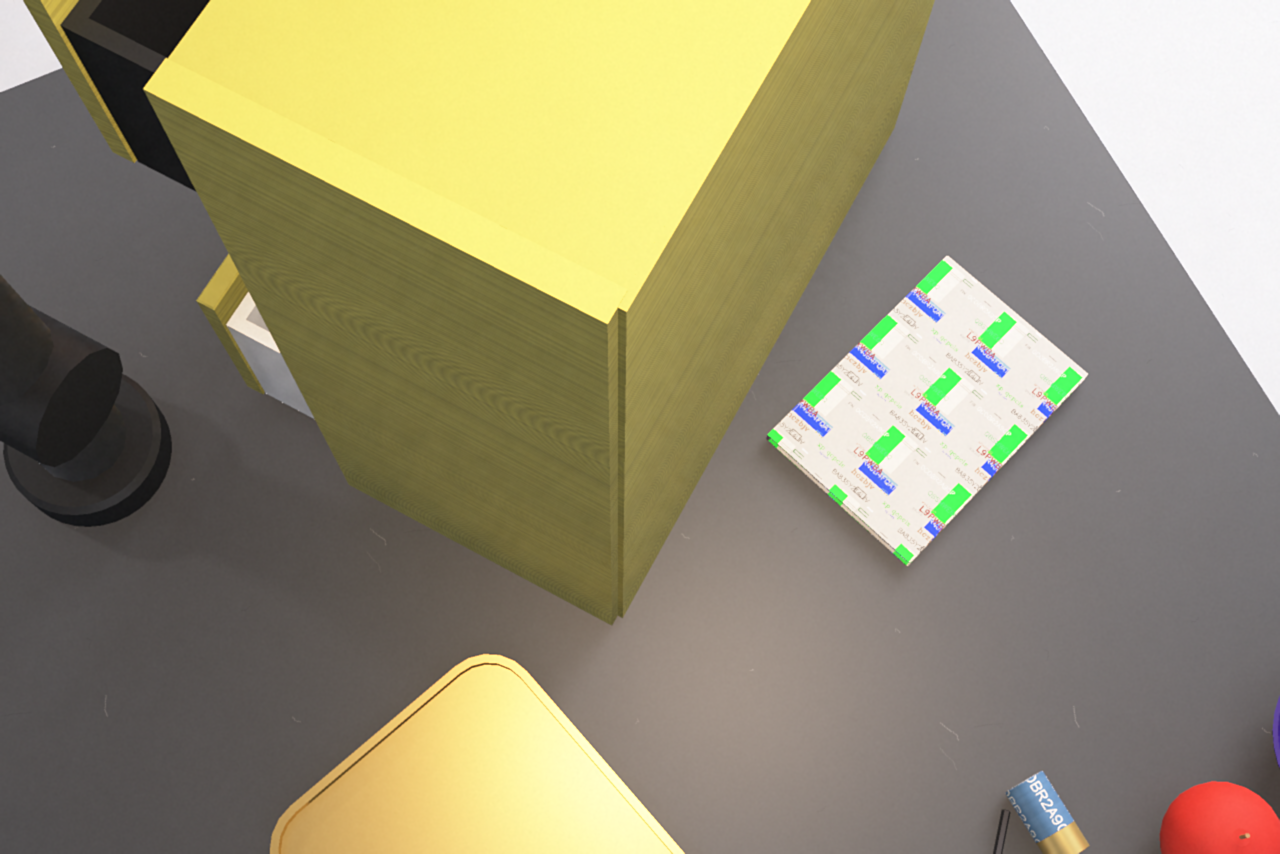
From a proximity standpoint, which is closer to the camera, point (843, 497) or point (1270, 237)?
point (843, 497)

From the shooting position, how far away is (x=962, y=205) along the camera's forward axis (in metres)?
1.126

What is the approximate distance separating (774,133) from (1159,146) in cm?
129.8

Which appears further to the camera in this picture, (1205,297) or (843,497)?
(1205,297)

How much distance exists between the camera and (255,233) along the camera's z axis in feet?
2.242

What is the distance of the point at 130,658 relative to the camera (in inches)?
40.02

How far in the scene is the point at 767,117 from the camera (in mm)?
649

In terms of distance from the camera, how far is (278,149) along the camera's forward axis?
23.26 inches

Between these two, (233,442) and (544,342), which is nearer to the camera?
(544,342)

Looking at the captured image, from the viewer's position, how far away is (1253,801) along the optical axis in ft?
3.091

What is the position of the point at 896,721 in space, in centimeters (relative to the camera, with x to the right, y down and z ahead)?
(15.6, 18.0, 101.0)

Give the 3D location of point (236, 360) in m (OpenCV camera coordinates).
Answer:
(-0.246, -0.041, 1.010)

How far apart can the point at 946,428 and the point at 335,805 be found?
0.446 m

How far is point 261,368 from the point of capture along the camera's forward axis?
100.4 cm

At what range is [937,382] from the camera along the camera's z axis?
1073 millimetres

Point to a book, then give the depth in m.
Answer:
(926, 409), 1.066 m

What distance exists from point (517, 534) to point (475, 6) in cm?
38.8

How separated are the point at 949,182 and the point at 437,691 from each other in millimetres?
485
